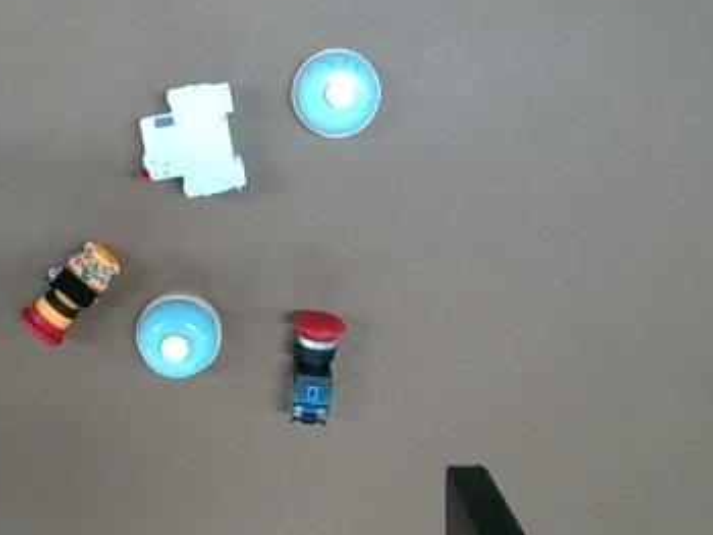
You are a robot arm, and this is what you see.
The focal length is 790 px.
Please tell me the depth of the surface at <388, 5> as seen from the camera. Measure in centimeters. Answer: It's about 56.8 cm away.
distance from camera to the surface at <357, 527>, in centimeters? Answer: It's 65.2 cm away.
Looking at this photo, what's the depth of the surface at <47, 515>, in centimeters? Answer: 61.9 cm.
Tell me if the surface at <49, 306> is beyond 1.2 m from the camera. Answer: No.
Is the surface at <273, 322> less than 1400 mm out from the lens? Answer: Yes.
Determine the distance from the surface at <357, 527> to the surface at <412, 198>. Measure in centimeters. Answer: They're about 26.8 cm apart.
